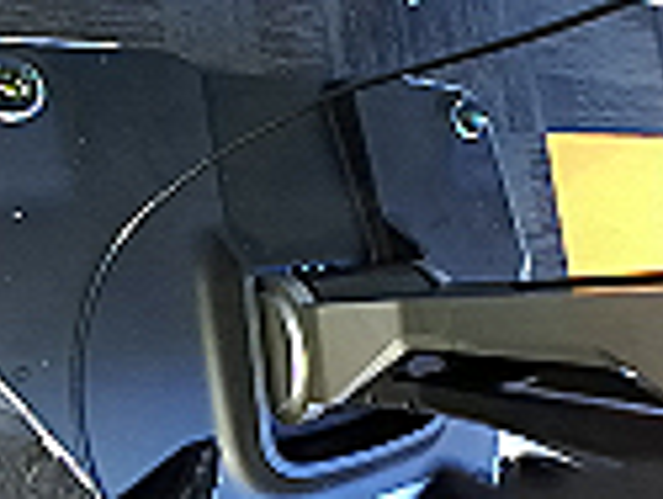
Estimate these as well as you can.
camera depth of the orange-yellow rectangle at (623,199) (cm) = 140.6
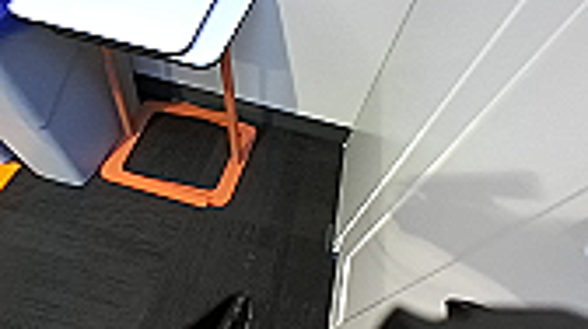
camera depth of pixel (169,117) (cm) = 133.9
